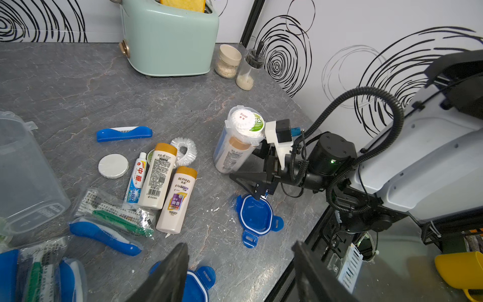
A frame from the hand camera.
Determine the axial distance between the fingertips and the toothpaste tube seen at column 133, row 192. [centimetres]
17.8 centimetres
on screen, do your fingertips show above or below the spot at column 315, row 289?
above
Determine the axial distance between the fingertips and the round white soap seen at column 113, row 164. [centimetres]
20.7 centimetres
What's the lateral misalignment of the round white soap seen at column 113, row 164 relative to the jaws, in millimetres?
left by 234 millimetres
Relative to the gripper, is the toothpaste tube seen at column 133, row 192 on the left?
yes
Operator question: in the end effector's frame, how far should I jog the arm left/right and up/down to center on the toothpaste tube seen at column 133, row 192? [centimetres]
left by 19.1 centimetres, down by 10.8 centimetres
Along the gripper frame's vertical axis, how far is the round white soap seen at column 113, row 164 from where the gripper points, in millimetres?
down by 70 millimetres
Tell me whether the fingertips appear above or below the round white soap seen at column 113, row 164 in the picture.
below
